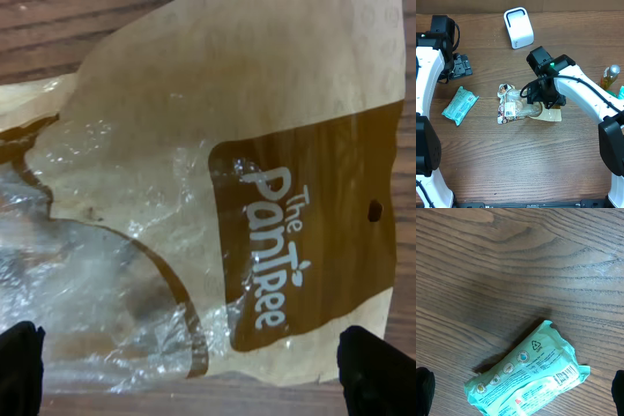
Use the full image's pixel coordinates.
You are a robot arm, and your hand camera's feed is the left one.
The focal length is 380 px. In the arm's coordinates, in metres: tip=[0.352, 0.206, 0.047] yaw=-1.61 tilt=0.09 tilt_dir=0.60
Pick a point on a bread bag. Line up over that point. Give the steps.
Bread bag: pixel (181, 172)
Spot straight below the gripper: (207, 257)
Offset right in the picture ≈ -0.009 m
Offset up in the picture ≈ 0.031 m
Picture right, in the arm's axes = (cos(yaw), sin(yaw)) = (cos(-1.61), sin(-1.61)) = (-0.039, -0.999)
Picture up, in the arm's axes = (-sin(yaw), cos(yaw)) = (0.999, -0.039)
Move = offset right × picture right + offset up × picture up = -0.009 × (-0.039, -0.999) + 0.031 × (0.999, -0.039) = (0.031, 0.008) m
Target = tip + move = (0.352, 0.206) + (0.031, 0.008) = (0.383, 0.214) m
Length of the move = √(0.031² + 0.008²) = 0.032 m
Lined up already (within 0.02 m)? 0.032 ≥ 0.02, so no
